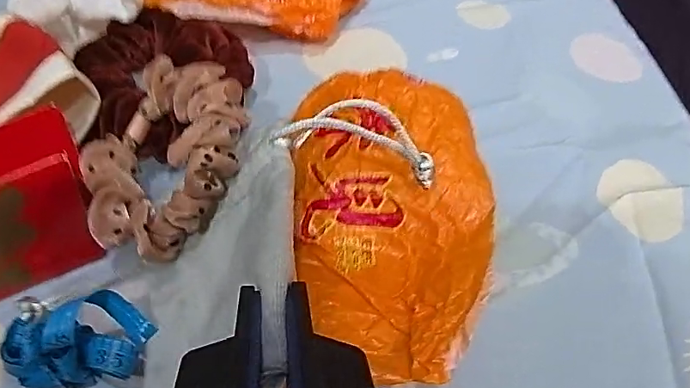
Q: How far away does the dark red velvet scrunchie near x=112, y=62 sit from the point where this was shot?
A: 22.4 centimetres.
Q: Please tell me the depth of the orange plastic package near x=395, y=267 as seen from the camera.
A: 16.5 centimetres.
